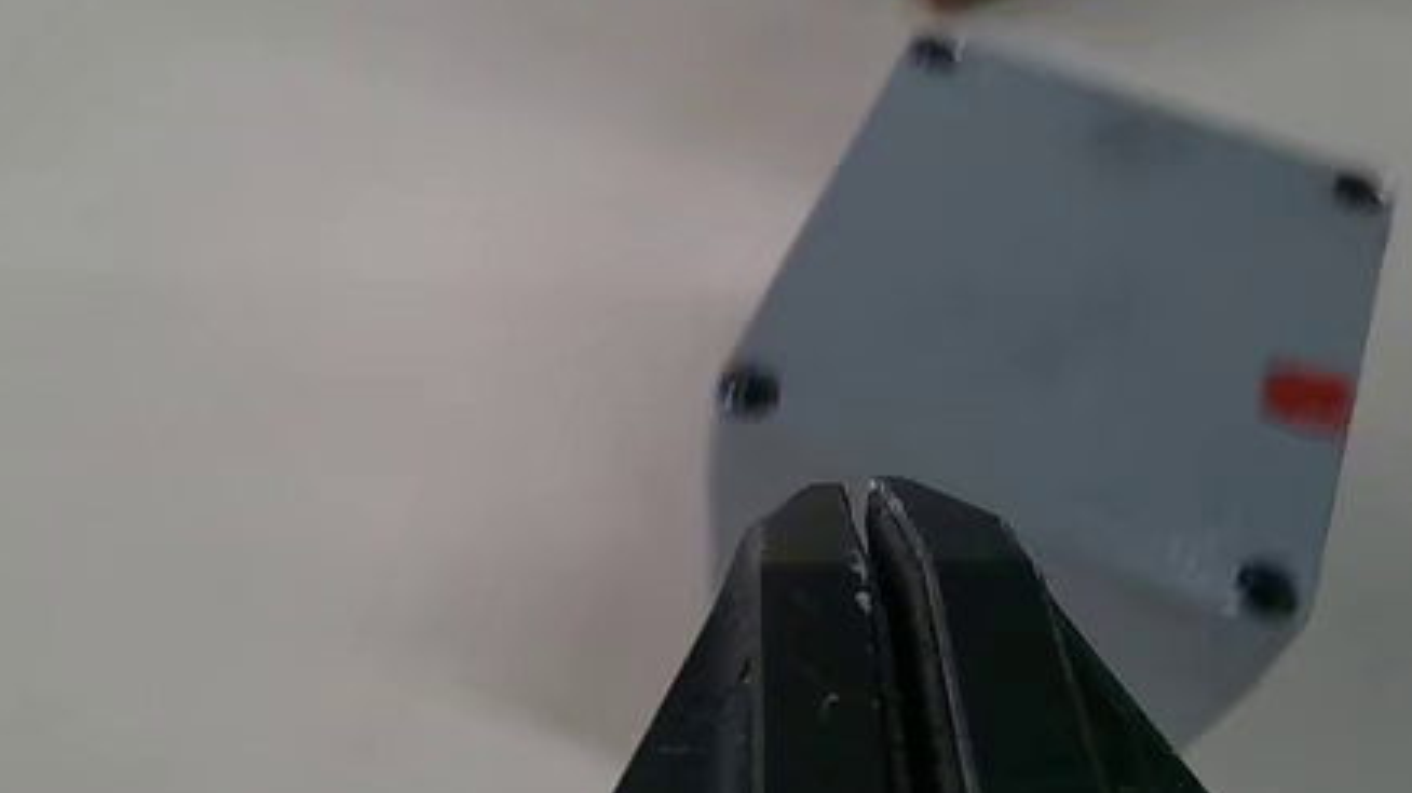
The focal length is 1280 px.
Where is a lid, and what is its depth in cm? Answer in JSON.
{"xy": [1093, 279], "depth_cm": 15.4}
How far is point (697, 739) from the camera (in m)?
0.067
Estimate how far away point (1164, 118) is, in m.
0.172
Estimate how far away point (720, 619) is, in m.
0.075
